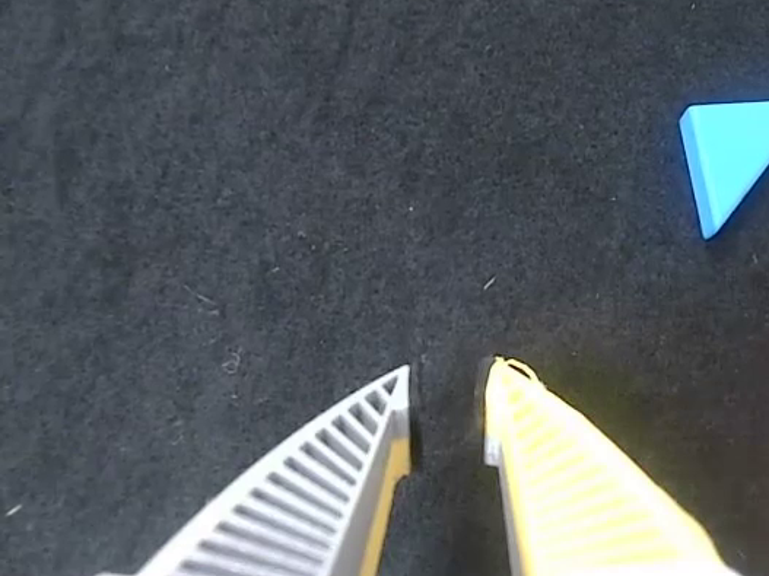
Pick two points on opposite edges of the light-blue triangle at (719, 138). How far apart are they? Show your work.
Real size ≈ 2.5 cm
Edge pixels: (683, 111), (764, 173)
Size in the image = sqrt((764 - 683)^2 + (173 - 111)^2) = 102 px
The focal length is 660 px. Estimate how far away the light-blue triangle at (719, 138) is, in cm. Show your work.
Depth = focal length * real size / size in the image = 660 * 2.5 / 102 = 16.2 cm
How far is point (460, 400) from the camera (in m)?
0.15
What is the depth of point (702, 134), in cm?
16.5
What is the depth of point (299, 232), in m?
0.16
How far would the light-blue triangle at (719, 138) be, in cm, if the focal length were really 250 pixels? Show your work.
Depth = focal length * real size / size in the image = 250 * 2.5 / 102 = 6.1 cm
